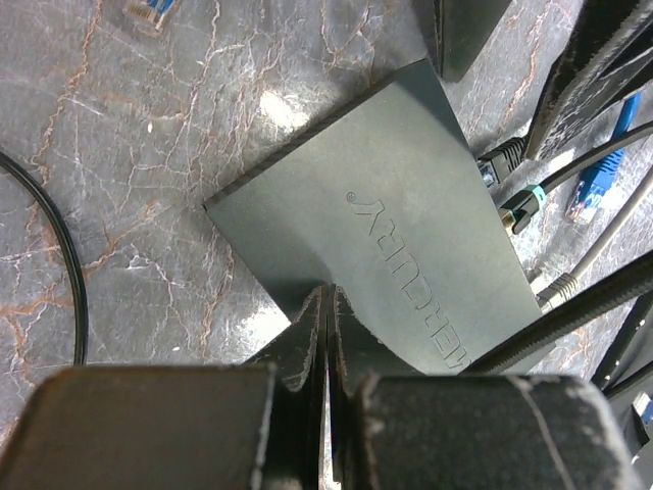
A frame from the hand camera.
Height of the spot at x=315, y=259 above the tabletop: 0.025 m
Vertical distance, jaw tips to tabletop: 0.030 m
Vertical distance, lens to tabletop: 0.163 m
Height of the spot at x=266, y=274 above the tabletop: 0.024 m
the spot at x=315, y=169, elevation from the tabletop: 0.025 m
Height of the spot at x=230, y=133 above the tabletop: 0.000 m
